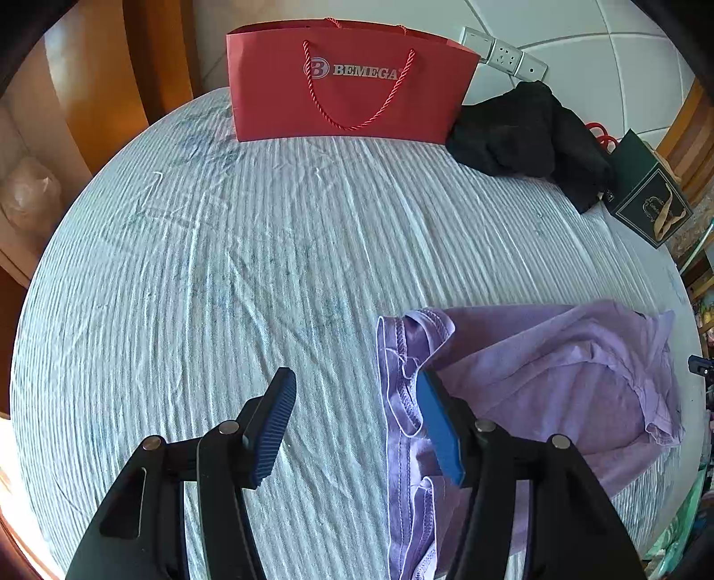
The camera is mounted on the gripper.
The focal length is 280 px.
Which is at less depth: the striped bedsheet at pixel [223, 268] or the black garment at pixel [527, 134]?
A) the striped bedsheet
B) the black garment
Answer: A
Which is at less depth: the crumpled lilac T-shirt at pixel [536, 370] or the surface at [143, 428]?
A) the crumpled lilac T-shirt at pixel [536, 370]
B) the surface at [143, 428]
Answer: B
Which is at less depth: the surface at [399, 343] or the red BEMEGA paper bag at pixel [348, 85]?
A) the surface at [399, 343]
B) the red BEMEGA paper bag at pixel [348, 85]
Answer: A
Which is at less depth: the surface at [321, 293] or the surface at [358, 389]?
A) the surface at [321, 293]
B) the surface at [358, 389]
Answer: B
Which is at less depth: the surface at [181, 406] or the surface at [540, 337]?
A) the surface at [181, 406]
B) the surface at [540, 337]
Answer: A
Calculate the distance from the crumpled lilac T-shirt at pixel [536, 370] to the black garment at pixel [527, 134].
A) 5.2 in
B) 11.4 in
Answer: B
